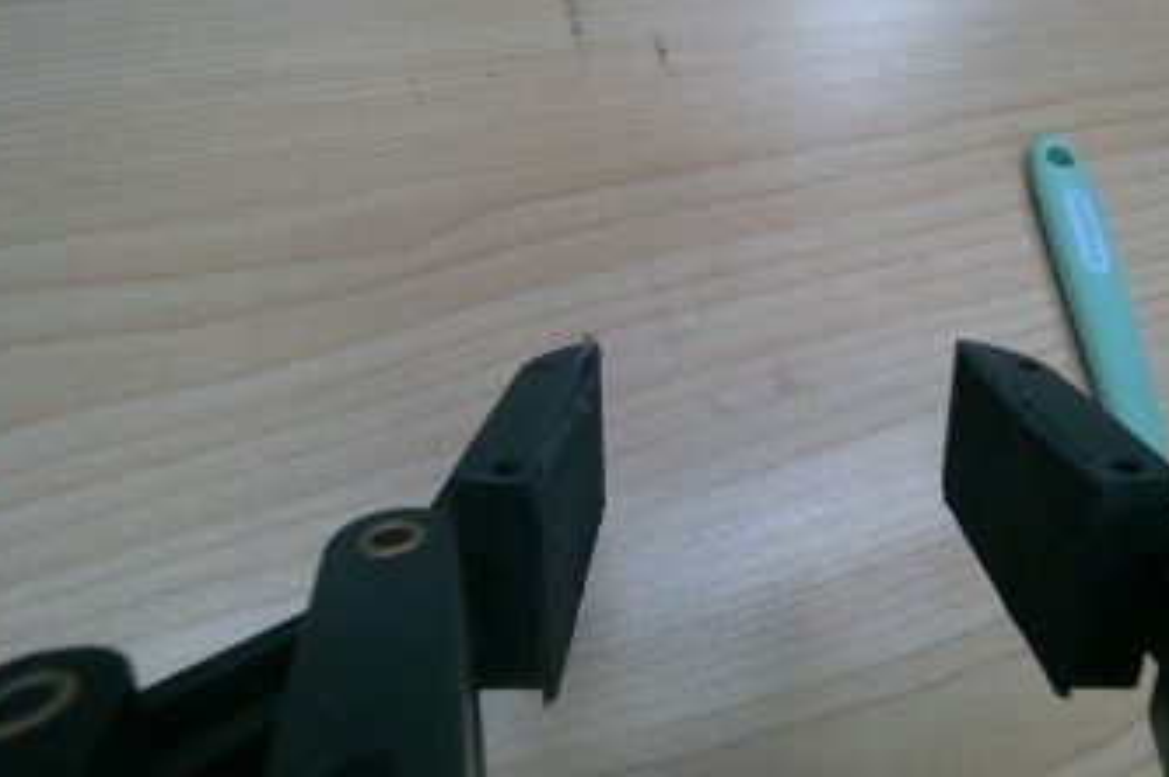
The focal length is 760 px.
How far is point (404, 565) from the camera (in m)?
0.06
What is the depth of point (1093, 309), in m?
0.17
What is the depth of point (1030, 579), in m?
0.08
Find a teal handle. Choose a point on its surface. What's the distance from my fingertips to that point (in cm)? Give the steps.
Where the fingertips would meet: at (766, 400), depth ≈ 11.2 cm
Teal handle: at (1079, 243), depth ≈ 17.6 cm
Ahead = object depth − fingertip depth = 17.6 − 11.2 = 6.4 cm
Right of the fingertips ≈ 7.9 cm
Down from the fingertips ≈ -3.3 cm
Total distance = √(ahead² + right² + down²) = √(6.4² + 7.9² + (-3.3)²) = 10.7 cm
